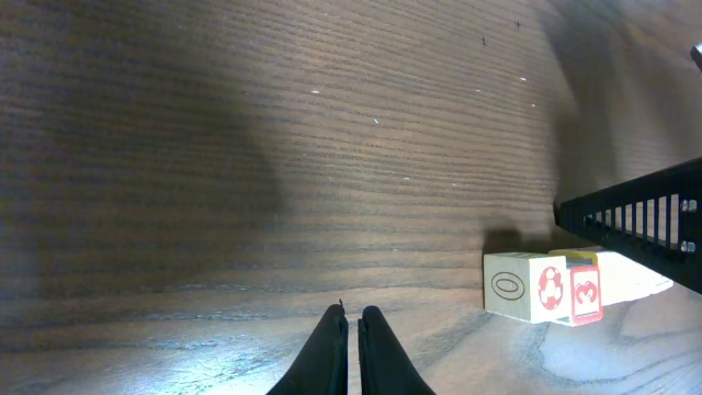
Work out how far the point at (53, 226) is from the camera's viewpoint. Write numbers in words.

Four inches

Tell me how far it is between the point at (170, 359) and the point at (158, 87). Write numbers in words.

Four inches

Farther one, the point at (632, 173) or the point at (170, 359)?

The point at (632, 173)

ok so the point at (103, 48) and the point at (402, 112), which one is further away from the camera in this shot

The point at (402, 112)

